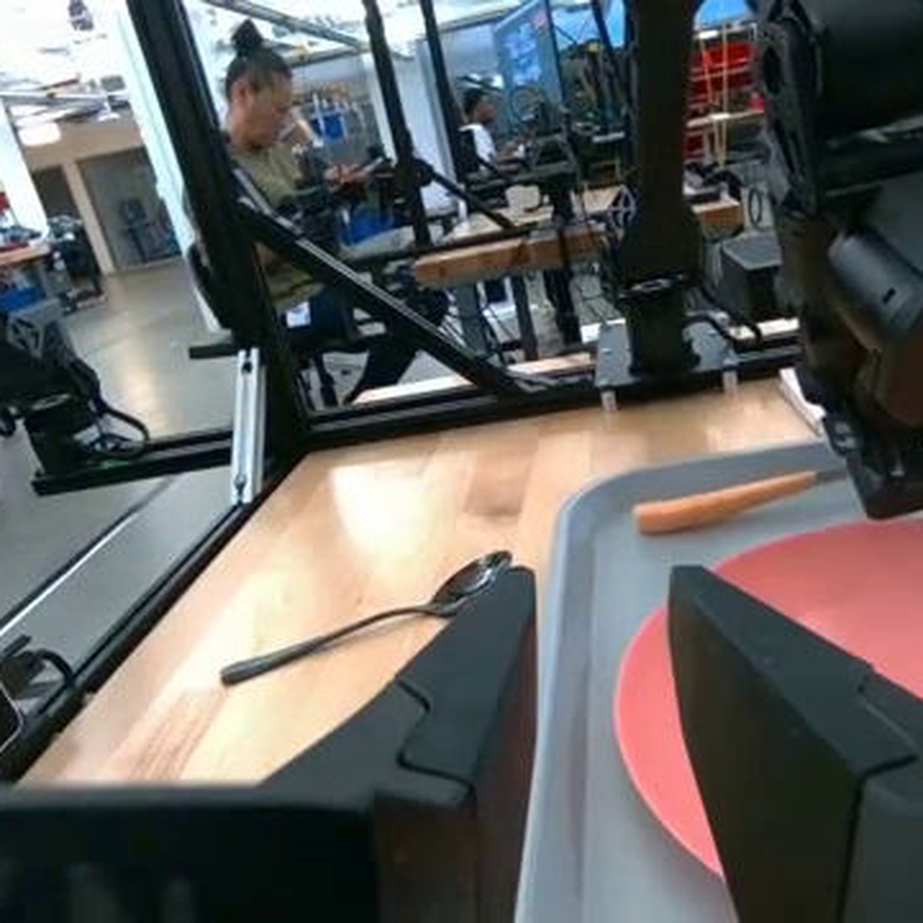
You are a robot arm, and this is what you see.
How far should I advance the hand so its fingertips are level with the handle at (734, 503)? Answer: 375 millimeters.
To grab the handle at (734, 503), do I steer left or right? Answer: Right.
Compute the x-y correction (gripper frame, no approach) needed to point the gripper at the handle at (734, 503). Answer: 111 millimeters to the right, 148 millimeters down.
